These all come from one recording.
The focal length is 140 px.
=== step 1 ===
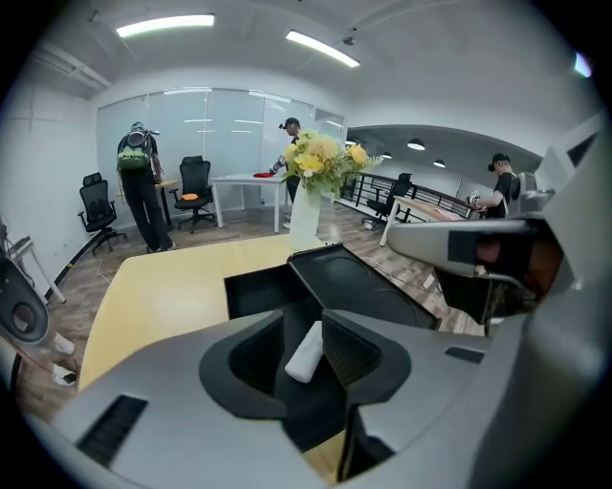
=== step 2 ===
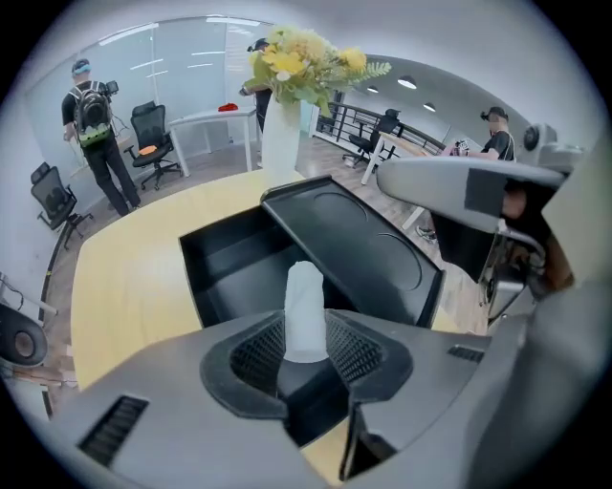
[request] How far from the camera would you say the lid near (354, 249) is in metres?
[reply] 0.15 meters
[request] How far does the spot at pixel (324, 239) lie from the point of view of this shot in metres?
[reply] 0.15 meters
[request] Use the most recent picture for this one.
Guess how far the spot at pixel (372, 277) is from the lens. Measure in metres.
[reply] 0.13 meters
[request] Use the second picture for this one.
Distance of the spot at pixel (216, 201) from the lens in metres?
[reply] 0.24 meters
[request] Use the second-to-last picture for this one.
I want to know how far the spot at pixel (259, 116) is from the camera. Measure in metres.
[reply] 2.11 meters
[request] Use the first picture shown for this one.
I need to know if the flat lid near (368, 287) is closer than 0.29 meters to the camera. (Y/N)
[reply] Y
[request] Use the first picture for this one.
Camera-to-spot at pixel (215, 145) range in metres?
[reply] 2.00 meters
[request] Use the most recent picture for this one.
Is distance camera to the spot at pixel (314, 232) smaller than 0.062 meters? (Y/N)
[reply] N
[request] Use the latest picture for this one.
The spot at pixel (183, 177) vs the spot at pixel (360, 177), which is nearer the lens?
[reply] The spot at pixel (183, 177)
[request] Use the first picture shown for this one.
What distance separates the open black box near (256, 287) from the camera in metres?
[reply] 0.23 meters
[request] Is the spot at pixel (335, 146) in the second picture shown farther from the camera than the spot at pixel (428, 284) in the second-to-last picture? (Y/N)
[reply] Y
